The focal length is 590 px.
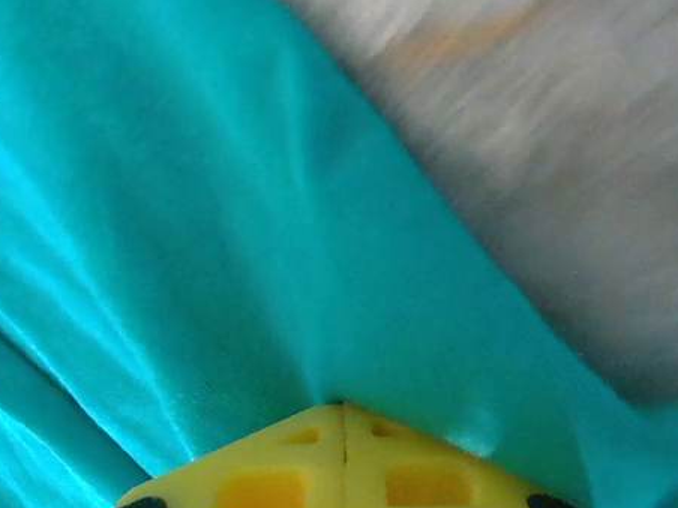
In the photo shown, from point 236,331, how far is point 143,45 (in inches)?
1.93

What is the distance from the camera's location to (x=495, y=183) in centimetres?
7.2

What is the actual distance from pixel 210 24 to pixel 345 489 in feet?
0.205

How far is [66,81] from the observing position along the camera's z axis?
9.9 centimetres

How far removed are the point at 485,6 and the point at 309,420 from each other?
60mm

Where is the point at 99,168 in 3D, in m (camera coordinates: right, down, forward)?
(-0.042, -0.015, 0.101)

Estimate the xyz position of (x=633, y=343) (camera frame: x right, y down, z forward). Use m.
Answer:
(0.035, 0.011, 0.070)

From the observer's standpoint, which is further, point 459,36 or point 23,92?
point 23,92

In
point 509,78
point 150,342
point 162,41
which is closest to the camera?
point 509,78

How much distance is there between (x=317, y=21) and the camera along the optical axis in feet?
0.240

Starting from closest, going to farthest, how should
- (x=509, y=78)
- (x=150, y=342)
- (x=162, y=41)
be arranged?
(x=509, y=78), (x=162, y=41), (x=150, y=342)

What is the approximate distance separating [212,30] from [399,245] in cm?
3.9

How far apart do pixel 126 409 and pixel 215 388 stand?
0.028 metres

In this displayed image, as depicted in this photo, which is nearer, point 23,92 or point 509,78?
point 509,78

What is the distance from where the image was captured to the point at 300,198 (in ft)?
0.265

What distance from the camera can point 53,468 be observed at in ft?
0.481

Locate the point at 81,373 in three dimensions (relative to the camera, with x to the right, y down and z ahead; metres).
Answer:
(-0.054, 0.025, 0.125)

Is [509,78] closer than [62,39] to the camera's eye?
Yes

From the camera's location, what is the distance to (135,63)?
0.092 metres

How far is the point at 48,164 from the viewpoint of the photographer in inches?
4.11

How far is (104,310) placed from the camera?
0.367ft

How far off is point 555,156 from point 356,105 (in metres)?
0.025

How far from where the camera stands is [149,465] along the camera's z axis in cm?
12.5
